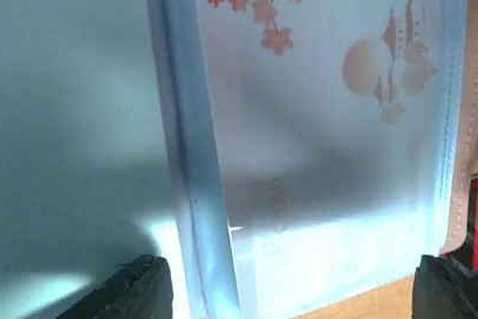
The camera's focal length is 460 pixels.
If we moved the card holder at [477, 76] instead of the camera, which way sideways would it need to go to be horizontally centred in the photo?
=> left
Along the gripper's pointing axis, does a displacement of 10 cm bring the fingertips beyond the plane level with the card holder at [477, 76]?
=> Yep.
